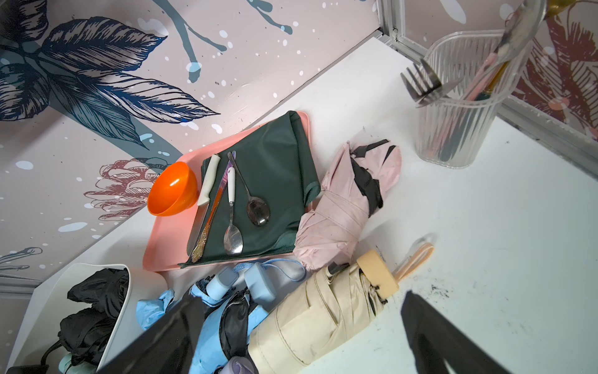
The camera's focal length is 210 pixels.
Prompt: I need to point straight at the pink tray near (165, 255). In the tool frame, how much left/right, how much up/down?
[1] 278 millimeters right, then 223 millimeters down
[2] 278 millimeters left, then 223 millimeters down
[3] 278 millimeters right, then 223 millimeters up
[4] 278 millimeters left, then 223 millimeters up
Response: 2

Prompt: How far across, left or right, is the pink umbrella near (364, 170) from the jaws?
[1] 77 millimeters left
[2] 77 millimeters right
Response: 2

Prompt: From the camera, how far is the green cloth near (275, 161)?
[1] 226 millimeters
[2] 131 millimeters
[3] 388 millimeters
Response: 3

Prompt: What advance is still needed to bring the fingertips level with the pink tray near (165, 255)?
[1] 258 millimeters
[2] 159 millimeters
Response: 1

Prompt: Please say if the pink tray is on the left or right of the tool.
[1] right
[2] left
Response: 2

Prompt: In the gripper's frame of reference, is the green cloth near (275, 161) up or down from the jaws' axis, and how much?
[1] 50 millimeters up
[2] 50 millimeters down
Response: 2

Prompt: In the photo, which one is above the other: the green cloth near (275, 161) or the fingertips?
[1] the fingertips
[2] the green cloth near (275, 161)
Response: 2

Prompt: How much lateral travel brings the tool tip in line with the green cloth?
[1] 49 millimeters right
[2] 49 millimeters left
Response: 2

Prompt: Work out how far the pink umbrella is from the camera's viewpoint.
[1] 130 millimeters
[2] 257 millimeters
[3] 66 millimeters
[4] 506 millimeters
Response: 2

